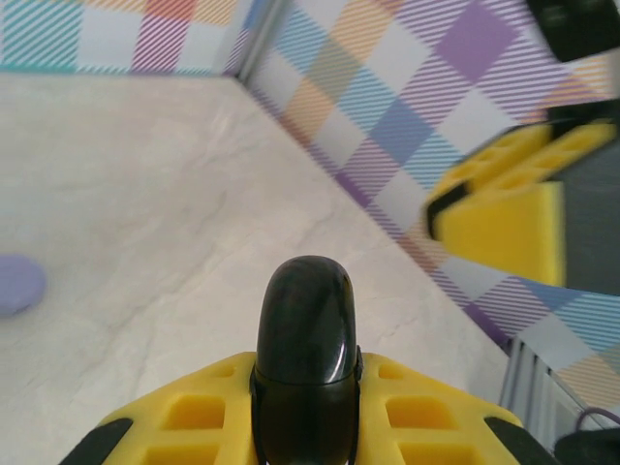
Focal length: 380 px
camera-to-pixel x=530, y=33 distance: 53.6 cm
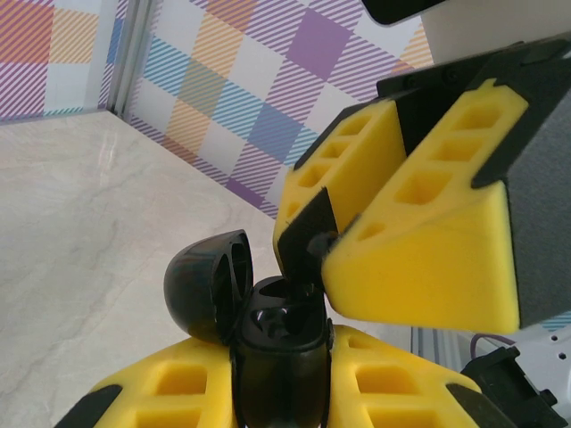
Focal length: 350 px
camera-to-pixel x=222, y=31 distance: 65.2 cm
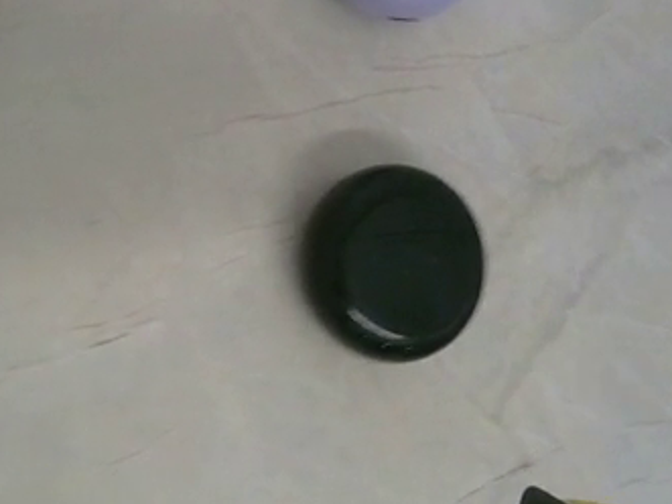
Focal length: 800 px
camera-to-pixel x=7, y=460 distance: 16.7 cm
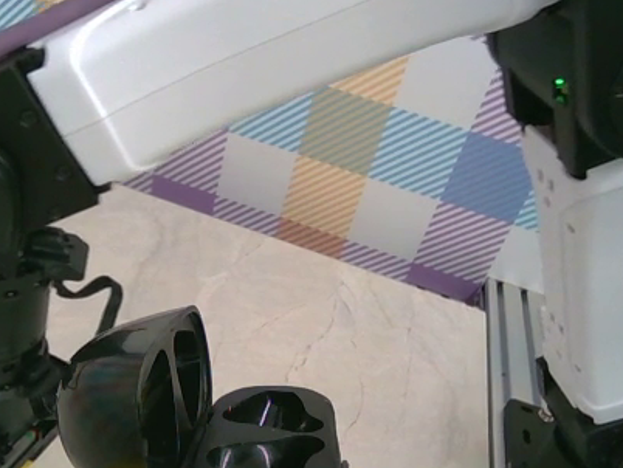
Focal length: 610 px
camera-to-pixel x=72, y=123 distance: 20.8 cm
